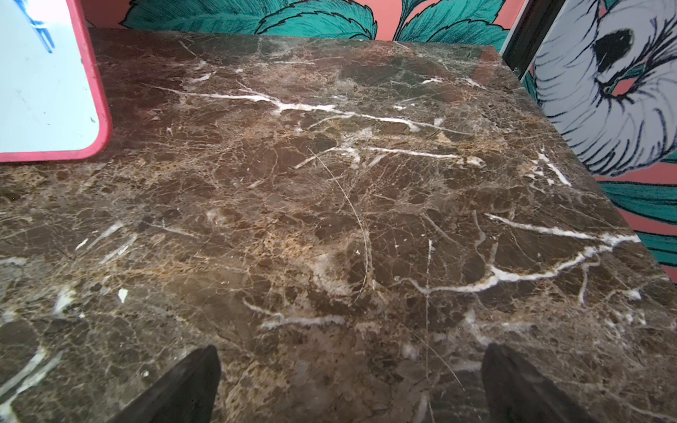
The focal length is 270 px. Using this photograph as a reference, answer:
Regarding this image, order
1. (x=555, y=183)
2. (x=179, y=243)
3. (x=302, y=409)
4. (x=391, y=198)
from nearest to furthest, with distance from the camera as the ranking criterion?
(x=302, y=409) < (x=179, y=243) < (x=391, y=198) < (x=555, y=183)

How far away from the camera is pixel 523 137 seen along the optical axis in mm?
272

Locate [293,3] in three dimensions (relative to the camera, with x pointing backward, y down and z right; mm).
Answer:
(-344, -248, -57)

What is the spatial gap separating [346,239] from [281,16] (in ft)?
1.025

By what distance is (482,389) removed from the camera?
14.7 centimetres

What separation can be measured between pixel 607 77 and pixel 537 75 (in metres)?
0.087

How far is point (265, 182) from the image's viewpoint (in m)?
0.216

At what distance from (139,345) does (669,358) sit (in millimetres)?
305

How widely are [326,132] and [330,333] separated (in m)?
0.163

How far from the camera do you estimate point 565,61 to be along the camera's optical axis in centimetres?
32.5

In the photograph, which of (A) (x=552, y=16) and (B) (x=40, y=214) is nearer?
(B) (x=40, y=214)

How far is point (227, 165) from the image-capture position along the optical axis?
0.224 metres

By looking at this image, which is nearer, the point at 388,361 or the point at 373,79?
the point at 388,361

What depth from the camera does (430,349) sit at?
0.157 metres

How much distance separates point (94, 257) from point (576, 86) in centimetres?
48.8

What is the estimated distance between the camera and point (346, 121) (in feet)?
0.866

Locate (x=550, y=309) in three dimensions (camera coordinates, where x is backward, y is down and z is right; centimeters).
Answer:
(-17.3, 5.8, 13.6)

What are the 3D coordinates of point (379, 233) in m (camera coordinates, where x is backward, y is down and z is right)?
(-0.197, 0.014, 0.030)

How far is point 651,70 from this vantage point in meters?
0.250

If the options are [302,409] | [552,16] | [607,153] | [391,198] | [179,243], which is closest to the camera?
[302,409]

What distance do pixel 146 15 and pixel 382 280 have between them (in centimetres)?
41.5

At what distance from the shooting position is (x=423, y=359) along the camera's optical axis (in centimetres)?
15.3
